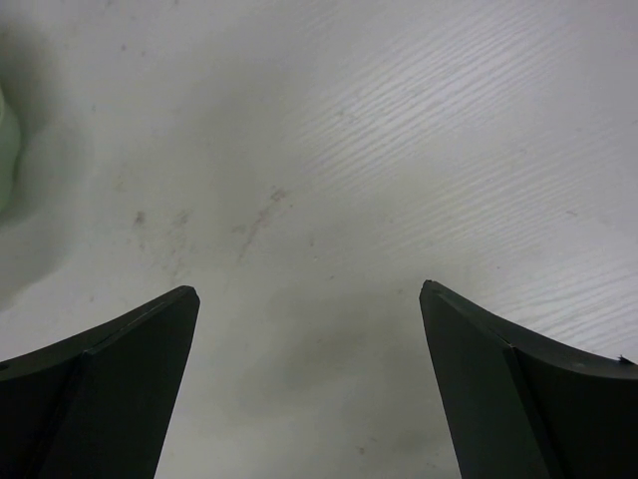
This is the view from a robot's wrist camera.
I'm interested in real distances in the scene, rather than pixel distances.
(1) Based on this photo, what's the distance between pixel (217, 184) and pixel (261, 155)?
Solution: 34 millimeters.
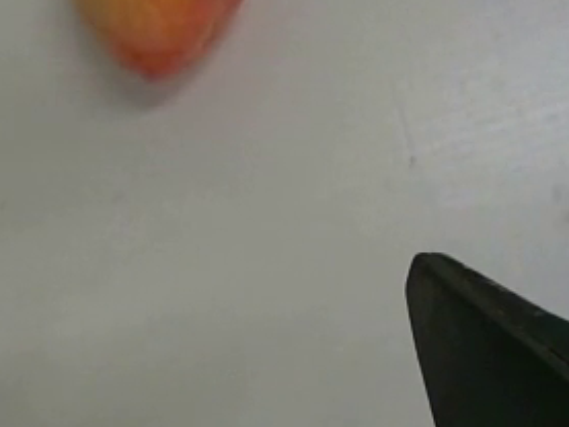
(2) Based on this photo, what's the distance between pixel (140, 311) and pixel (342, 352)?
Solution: 78 millimeters.
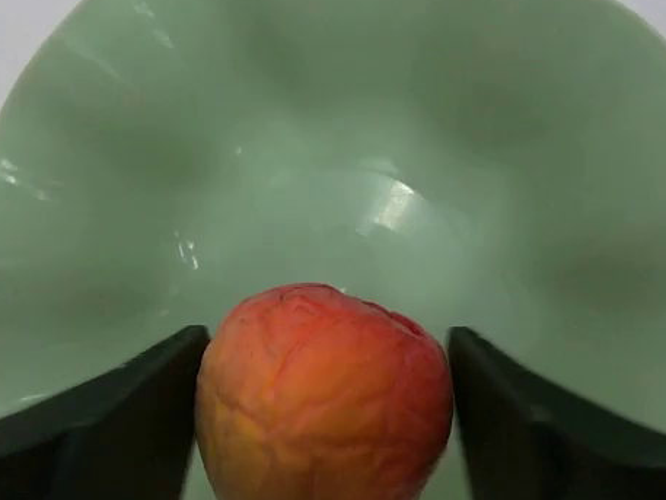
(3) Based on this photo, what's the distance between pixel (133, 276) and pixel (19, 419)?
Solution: 130 millimeters.
